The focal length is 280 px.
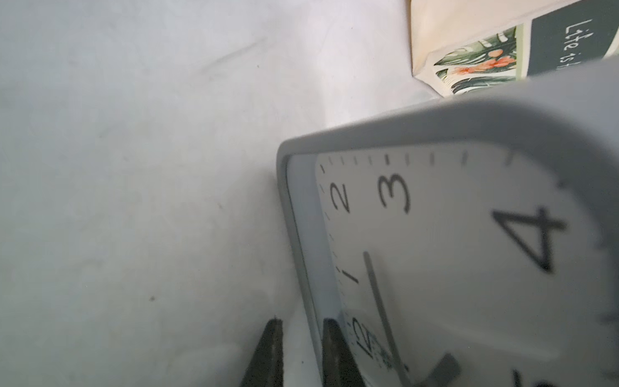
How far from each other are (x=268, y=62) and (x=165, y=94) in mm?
44

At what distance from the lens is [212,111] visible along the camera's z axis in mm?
81

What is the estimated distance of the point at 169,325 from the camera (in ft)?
0.230

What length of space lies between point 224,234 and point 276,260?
0.025 metres

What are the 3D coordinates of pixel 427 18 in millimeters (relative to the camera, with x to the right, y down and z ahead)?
(106, -149, 250)

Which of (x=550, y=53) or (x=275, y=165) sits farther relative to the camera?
(x=550, y=53)

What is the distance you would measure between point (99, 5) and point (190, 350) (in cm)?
8.1

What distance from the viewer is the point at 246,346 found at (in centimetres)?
9.0

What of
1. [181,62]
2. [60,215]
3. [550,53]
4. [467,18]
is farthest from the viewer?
[550,53]

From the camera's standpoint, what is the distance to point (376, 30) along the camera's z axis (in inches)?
7.47

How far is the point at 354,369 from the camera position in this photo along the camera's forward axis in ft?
0.247

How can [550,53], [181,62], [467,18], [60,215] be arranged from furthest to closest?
[550,53] → [467,18] → [181,62] → [60,215]

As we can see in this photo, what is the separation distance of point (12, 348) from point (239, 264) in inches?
2.00

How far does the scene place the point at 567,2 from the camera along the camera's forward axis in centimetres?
20.8

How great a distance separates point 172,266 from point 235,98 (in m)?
0.051

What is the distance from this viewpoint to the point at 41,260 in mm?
51

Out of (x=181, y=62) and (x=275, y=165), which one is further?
(x=275, y=165)

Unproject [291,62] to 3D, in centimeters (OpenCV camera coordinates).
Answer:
(-0.7, -5.1, 11.3)

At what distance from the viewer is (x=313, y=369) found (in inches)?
4.62

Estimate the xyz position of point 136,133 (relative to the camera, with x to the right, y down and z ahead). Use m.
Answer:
(-0.041, -0.014, 0.064)

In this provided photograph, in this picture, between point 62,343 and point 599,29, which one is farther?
point 599,29

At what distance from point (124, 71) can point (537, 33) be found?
0.315 metres

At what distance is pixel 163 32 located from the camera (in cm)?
6.9
